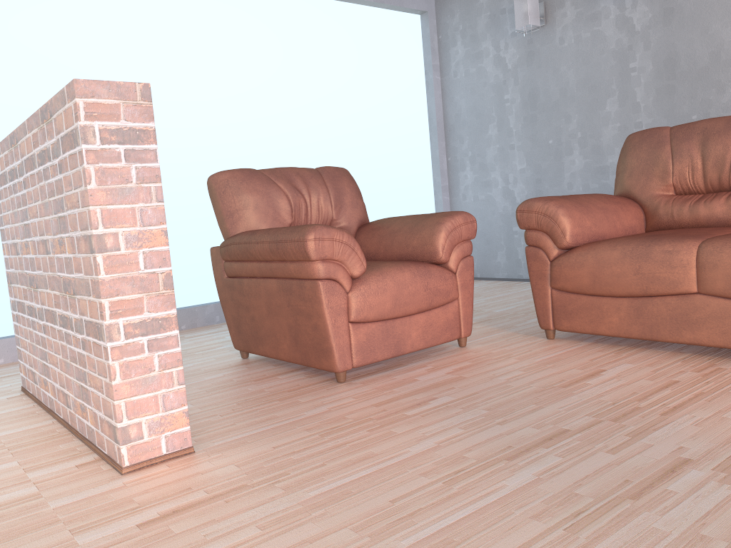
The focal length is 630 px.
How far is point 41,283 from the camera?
88.0 inches

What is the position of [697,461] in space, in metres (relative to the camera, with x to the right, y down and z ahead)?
(0.78, 0.44, 1.49)

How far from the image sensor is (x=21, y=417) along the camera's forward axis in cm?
239

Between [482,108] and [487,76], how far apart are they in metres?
0.25

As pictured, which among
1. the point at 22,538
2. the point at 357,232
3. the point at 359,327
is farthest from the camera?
the point at 357,232

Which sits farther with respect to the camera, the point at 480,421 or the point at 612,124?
the point at 612,124

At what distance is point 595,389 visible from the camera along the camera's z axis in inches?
83.1

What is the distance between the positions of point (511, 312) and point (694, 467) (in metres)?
2.26

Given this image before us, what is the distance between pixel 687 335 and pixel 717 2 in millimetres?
2451

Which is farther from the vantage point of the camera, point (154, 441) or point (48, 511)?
point (154, 441)

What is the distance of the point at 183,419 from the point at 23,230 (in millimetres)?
1089

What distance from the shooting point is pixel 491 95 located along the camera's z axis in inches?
202

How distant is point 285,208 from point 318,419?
1.26m

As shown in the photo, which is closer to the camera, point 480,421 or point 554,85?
point 480,421

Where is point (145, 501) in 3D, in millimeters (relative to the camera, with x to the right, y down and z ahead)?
(-533, 552, 1538)

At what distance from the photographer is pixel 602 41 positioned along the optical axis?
434 cm

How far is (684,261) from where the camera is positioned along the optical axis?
7.74 ft

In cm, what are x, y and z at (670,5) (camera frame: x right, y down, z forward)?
(191, -168, 396)

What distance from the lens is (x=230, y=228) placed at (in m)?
2.91

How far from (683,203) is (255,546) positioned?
2.54 metres

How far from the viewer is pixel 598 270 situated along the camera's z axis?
262cm

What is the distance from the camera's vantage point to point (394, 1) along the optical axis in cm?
520

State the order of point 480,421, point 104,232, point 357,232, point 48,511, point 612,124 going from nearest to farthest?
point 48,511, point 104,232, point 480,421, point 357,232, point 612,124
